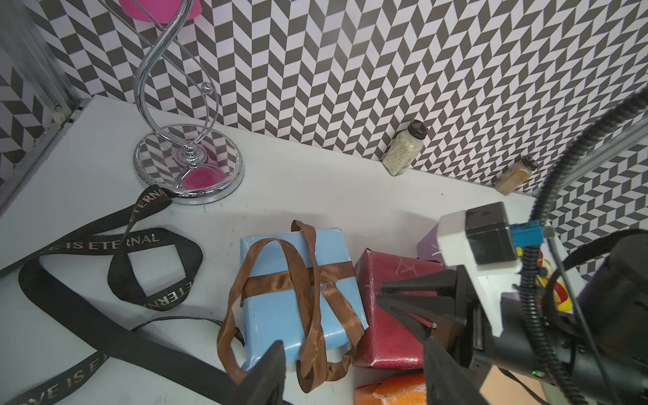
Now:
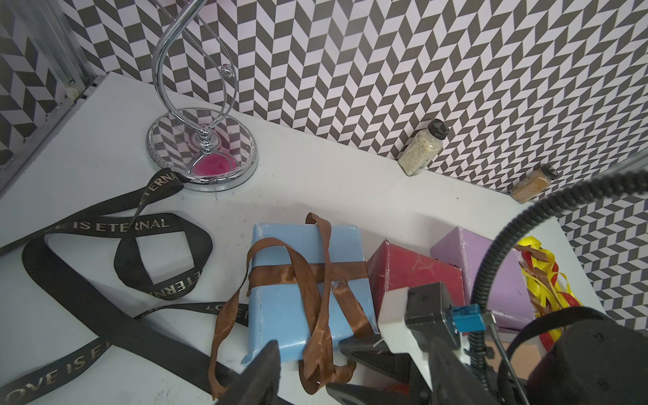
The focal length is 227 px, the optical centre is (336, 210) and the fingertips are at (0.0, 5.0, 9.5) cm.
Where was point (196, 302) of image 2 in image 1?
[189, 313]
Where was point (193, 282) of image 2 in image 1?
[185, 292]
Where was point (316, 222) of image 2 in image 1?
[301, 229]
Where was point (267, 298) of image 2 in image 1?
[259, 307]
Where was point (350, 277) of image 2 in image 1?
[338, 278]
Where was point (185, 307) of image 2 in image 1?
[179, 317]
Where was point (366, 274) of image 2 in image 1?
[353, 273]
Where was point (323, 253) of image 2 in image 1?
[310, 258]
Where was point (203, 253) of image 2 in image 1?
[193, 264]
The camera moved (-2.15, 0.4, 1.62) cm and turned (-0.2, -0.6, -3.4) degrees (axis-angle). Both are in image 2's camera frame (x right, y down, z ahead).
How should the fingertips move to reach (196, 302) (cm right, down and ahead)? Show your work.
Match in image 1: (189, 313)
Lens distortion: small
With the camera's turn undone = (189, 313) rotated by (0.2, 0.6, 3.4) degrees = (187, 303)
Disparity in x = 187 − 196 = -9 px, too small to triangulate
Estimated depth ≈ 26.7 cm
Right of the camera ≈ -16.5 cm
Down from the camera ≈ 10.1 cm
Offset = (right, down, depth) − fingertips = (-16.5, 10.1, 26.7) − (0.0, 5.0, 9.5) = (-16.5, 5.1, 17.2) cm
Is that point where the fingertips would close? no
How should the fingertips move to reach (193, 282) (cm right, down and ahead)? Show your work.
Match in image 1: (185, 292)
Lens distortion: small
With the camera's turn undone = (185, 292) rotated by (0.2, 0.6, 3.4) degrees = (184, 282)
Disparity in x = 184 − 193 = -9 px, too small to triangulate
Estimated depth ≈ 27.5 cm
Right of the camera ≈ -17.4 cm
Down from the camera ≈ 8.2 cm
Offset = (right, down, depth) − fingertips = (-17.4, 8.2, 27.5) − (0.0, 5.0, 9.5) = (-17.4, 3.2, 18.0) cm
Is that point where the fingertips would close? no
